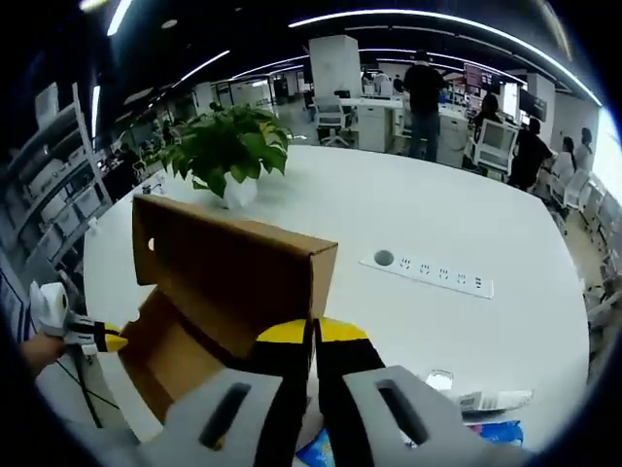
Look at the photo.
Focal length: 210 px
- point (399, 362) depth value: 9.1 inches
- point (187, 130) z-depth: 16.3 inches
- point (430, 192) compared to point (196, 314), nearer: point (196, 314)
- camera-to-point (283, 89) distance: 192.5 inches
